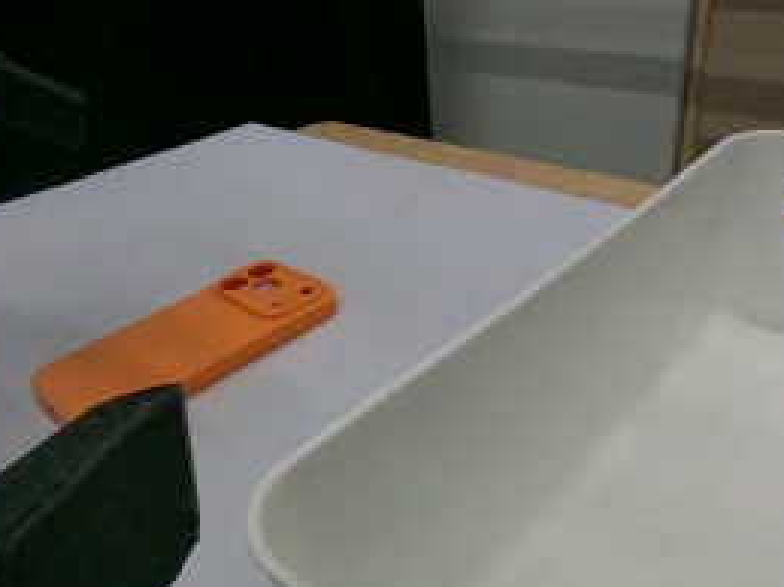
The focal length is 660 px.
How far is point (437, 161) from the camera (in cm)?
60.7
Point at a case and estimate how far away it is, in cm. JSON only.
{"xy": [183, 343], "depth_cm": 34.0}
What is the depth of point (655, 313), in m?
0.265
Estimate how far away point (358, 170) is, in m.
0.573
